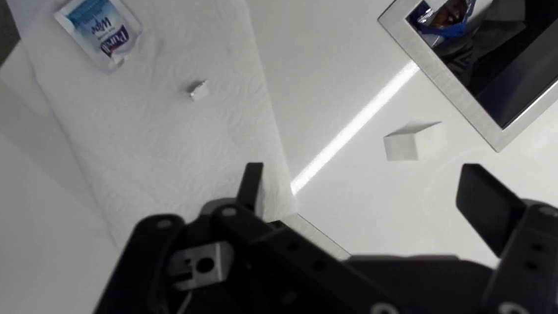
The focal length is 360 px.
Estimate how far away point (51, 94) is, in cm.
30.5
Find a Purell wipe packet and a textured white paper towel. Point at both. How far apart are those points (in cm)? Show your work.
Purell wipe packet: at (95, 17), depth: about 28.4 cm
Textured white paper towel: at (165, 146), depth: about 33.0 cm
Difference in the image plane: about 11.0 cm
Depth difference = 33.0 - 28.4 = 4.6 cm
Total distance = sqrt(difference in the image plane^2 + depth difference^2) = sqrt(11.0^2 + 4.6^2) = 11.9 cm
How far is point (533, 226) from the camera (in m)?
0.10
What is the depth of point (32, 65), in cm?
29.7
